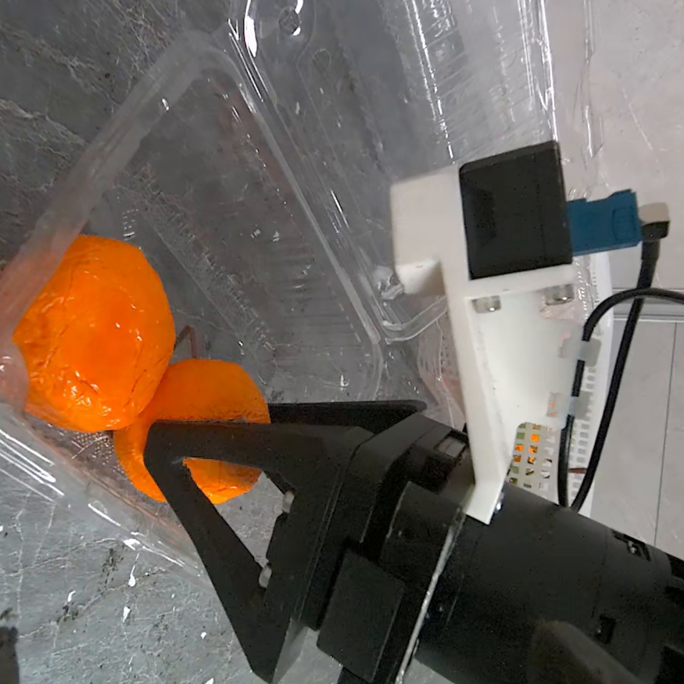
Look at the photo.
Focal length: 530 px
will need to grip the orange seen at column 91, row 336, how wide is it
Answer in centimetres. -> 4.3 cm
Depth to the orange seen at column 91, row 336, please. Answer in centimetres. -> 15.0 cm
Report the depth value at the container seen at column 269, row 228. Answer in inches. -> 10.8 in
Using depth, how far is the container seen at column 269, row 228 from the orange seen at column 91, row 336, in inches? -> 5.8 in
